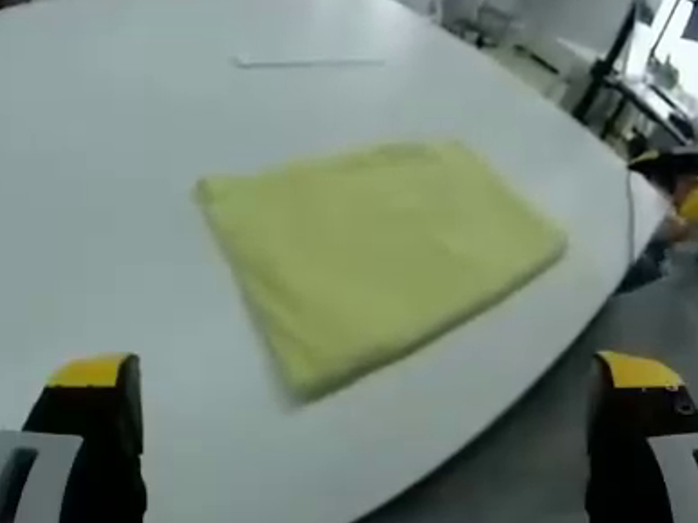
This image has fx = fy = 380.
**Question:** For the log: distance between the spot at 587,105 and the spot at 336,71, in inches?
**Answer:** ~32.3 in

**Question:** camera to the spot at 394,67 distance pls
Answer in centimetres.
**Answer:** Around 66.6 cm.

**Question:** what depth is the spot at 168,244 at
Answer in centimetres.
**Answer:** Looks like 29.9 cm.

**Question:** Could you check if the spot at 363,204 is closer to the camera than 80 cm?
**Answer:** yes

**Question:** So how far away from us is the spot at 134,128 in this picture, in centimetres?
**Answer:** Somewhere near 37.5 cm.

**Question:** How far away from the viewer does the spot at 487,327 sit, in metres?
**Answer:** The depth is 0.326 m.

